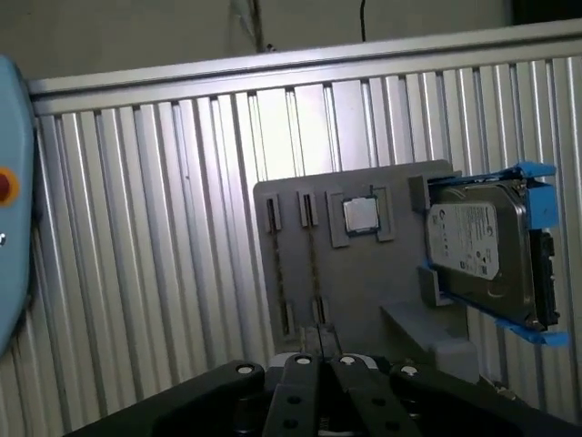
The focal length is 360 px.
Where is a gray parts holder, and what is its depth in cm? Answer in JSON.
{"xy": [342, 234], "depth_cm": 36.1}
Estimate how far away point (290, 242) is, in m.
0.37
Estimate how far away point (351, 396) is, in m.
0.09
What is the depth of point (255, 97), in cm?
37.1
